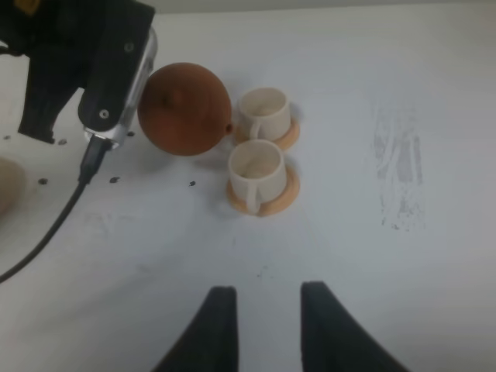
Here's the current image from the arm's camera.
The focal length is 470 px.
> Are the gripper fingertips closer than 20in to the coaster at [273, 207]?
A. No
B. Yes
B
